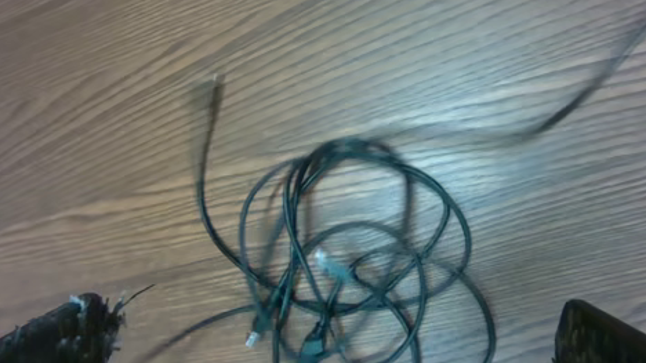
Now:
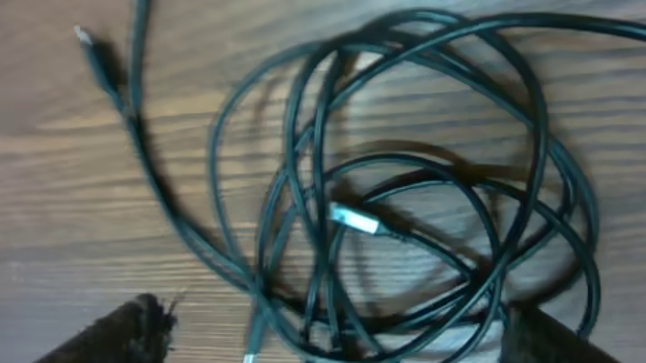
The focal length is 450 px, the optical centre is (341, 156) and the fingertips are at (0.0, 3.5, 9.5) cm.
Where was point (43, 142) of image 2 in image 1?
[138, 201]
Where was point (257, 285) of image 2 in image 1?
[255, 287]
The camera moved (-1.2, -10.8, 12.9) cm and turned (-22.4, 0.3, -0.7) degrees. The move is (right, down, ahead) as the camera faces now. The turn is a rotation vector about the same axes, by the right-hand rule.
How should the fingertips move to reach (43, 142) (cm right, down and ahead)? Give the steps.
In image 1: (138, 201)
Lens distortion: small
Without the rotation = (138, 201) rotated by (22.4, -0.3, 0.7) degrees = (128, 18)
Shift in y = 18 − 142 = -124 px
Pixels from centre = 18 − 156 = -138 px
Depth = (focal length × move down − pixels from centre × move ahead) ÷ shift = (450 × (-10.8) − (-138) × 12.9) ÷ (-124) = (-4860 − (-1780.2)) ÷ (-124) = -3079.8 ÷ (-124) = 24.8 cm
Right of the camera ≈ -16.6 cm
Down from the camera ≈ -0.8 cm
Offset = (right, down, depth) − fingertips = (-16.6, -0.8, 24.8) − (0.0, 3.5, 9.5) = (-16.6, -4.3, 15.3) cm
If I closed now, would that point be between the fingertips? no
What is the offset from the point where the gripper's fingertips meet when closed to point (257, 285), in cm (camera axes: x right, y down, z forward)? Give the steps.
In image 1: (255, 287)
Lens distortion: small
Without the rotation = (255, 287) rotated by (22.4, -0.3, 0.7) degrees = (255, 106)
Shift in y = 106 − 285 = -179 px
Pixels from centre = 106 − 156 = -50 px
Depth = (focal length × move down − pixels from centre × move ahead) ÷ shift = (450 × (-10.8) − (-50) × 12.9) ÷ (-179) = (-4860 − (-645)) ÷ (-179) = -4215 ÷ (-179) = 23.5 cm
Right of the camera = (x − centre x) × depth ÷ focal length = (257 − 341) × 23.5 ÷ 450 = -4.4 cm
Down from the camera = (y − centre y) × depth ÷ focal length = (285 − 156) × 23.5 ÷ 450 = 6.7 cm
Offset = (right, down, depth) − fingertips = (-4.4, 6.7, 23.5) − (0.0, 3.5, 9.5) = (-4.4, 3.2, 14.0) cm
If I closed now, would that point be between the fingertips? no
